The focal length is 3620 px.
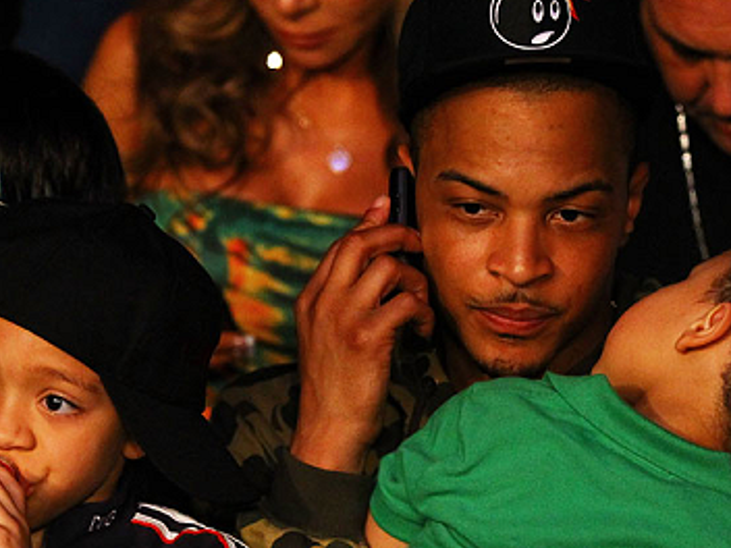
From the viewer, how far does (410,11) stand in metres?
5.01

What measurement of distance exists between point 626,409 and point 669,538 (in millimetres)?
206

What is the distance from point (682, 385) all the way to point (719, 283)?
0.15 metres

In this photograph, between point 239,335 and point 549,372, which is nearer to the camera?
point 549,372

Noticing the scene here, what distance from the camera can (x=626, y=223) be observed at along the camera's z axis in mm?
4852

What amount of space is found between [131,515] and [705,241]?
6.98 feet

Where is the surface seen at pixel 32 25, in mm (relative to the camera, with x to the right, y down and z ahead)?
(-956, -712, 10365)

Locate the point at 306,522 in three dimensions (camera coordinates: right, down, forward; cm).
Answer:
(-7, 31, 455)

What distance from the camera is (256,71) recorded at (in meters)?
7.20

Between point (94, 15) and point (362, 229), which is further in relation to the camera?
point (94, 15)

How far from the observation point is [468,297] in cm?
470

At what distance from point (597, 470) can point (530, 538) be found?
0.41 ft

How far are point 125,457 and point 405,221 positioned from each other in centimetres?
71

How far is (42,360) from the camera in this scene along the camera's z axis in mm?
4114

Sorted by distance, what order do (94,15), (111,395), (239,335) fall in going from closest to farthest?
(111,395) < (239,335) < (94,15)

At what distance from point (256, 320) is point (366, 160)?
409mm

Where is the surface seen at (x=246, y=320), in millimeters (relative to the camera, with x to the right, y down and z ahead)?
(-229, 90, 6930)

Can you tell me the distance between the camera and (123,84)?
7379 millimetres

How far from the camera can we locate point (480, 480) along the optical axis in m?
4.28

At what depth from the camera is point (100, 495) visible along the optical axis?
4.36 metres

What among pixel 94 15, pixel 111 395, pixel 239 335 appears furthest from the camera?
pixel 94 15

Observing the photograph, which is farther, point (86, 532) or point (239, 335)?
point (239, 335)

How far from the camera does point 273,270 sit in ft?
22.9
